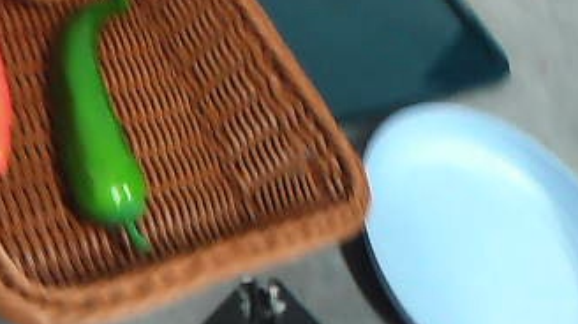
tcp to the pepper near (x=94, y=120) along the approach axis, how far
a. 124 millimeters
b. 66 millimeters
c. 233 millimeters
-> c.
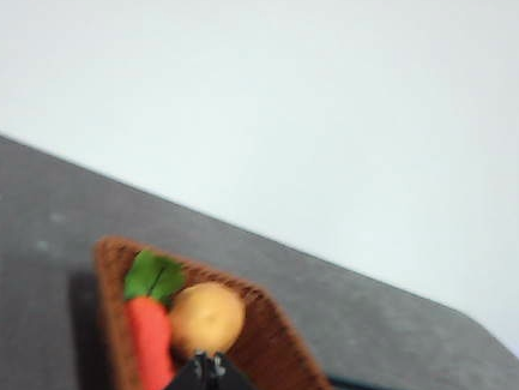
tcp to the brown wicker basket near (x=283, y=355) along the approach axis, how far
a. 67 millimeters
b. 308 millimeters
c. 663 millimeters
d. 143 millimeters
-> b.
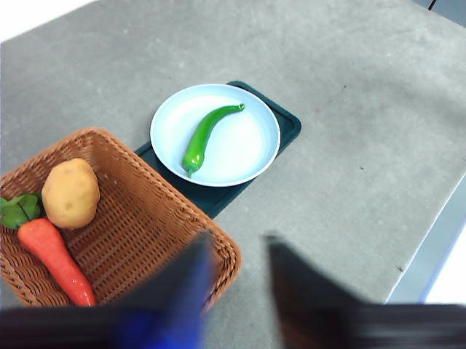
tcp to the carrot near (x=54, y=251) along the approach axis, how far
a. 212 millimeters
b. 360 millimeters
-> a.
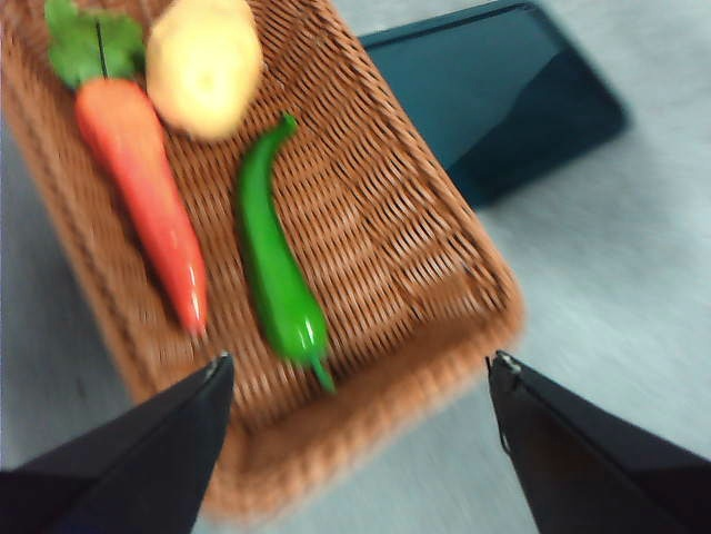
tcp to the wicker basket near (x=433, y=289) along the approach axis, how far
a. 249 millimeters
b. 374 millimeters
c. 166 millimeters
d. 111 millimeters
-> c.
